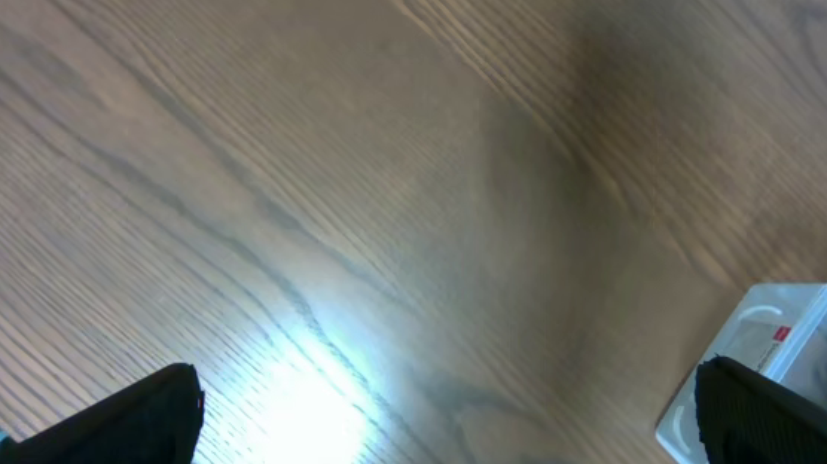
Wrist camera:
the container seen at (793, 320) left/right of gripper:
right
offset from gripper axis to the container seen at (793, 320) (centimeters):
right: 22.8, down: 14.0
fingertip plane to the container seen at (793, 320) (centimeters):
19.5
